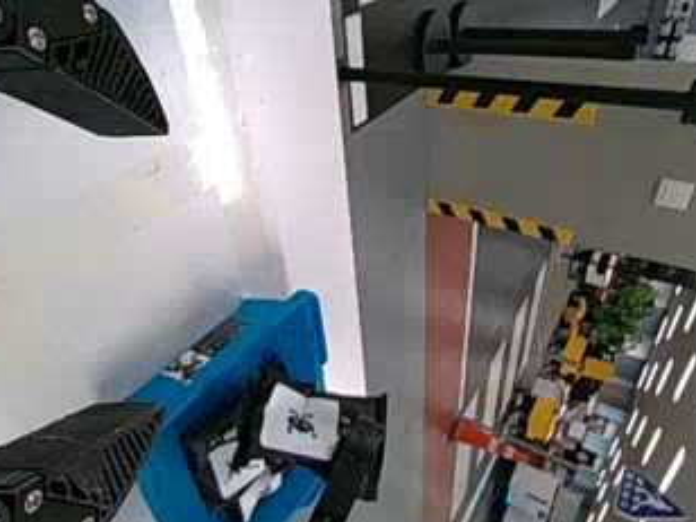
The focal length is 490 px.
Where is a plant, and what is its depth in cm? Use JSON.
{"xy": [618, 315], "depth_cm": 945.4}
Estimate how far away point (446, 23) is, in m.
2.367
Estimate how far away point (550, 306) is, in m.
8.442
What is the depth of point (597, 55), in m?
1.992
